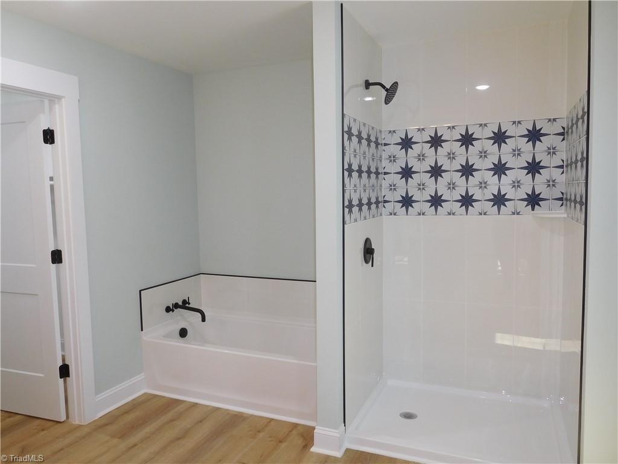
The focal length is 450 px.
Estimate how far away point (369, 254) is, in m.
2.914
